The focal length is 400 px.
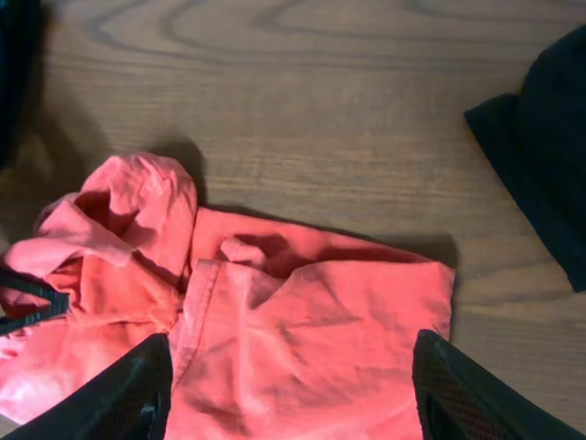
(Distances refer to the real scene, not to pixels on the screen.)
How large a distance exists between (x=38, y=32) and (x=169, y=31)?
0.171 metres

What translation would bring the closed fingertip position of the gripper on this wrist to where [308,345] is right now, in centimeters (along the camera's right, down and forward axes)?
(1.2, 5.7, 19.6)

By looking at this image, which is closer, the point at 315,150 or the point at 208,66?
the point at 315,150

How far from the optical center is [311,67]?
357 mm

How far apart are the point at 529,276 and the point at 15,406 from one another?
1.379 feet

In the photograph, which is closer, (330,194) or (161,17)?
(330,194)

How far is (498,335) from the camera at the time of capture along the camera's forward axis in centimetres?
28.5

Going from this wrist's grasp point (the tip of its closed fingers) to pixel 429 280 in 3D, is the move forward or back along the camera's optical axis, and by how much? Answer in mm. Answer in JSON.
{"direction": "forward", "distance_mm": 192}

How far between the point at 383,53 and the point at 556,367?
27.6 cm

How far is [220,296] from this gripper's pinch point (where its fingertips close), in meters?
0.228

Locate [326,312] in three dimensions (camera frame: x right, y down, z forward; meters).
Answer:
(0.025, 0.068, 0.294)

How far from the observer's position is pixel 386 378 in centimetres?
27.9

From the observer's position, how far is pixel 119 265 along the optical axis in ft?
1.051

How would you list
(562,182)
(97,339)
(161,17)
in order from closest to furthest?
(562,182), (97,339), (161,17)

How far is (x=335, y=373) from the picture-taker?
28.4cm

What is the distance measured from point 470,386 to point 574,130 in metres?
0.287

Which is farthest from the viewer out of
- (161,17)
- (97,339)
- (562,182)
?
(161,17)

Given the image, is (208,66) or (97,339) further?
(208,66)

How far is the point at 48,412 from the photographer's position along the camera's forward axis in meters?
0.060

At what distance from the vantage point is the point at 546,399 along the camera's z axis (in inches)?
10.69

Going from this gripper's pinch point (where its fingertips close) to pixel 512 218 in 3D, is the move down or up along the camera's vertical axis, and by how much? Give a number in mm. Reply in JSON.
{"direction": "up", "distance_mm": 36}

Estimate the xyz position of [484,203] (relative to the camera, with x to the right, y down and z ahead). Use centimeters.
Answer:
(14.6, -1.3, 30.3)

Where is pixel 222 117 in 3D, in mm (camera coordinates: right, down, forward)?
(-66, -95, 369)

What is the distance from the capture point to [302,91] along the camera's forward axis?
0.355 metres

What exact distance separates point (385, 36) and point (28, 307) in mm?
373

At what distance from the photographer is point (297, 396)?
28.4 centimetres

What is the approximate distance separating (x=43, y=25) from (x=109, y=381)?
519 millimetres
